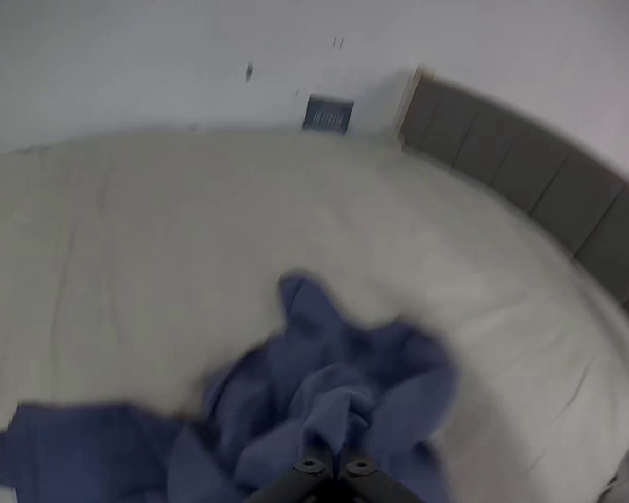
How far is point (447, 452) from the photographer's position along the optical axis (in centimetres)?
21.5

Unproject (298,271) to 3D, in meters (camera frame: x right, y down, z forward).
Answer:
(-0.020, 0.024, 0.369)

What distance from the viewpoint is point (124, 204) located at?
0.420 metres

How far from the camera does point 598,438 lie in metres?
0.235

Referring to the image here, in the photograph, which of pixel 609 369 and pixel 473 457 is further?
pixel 609 369

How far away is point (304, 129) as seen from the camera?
1056mm

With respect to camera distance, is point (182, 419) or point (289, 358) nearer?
point (182, 419)

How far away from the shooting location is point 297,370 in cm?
23.1

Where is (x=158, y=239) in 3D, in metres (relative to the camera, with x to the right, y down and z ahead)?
(-0.201, -0.023, 0.369)

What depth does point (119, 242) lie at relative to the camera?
349mm

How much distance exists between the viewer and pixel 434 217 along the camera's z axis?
58.5 centimetres

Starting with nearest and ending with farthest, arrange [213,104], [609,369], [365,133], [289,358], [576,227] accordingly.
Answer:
[289,358], [609,369], [576,227], [213,104], [365,133]

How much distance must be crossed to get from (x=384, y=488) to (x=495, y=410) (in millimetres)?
282

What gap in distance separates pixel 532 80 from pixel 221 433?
1951 millimetres

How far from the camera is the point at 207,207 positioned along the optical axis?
44.8 cm

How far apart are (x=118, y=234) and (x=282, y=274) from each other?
9.09 inches

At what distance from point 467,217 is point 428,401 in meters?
0.532

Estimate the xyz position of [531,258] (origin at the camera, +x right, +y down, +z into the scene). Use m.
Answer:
(0.454, -0.004, 0.542)

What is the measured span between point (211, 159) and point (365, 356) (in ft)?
1.733

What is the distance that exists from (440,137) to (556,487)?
968 millimetres

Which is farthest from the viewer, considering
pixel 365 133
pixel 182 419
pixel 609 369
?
pixel 365 133

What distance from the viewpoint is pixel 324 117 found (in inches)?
41.78

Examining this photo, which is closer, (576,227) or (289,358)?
(289,358)
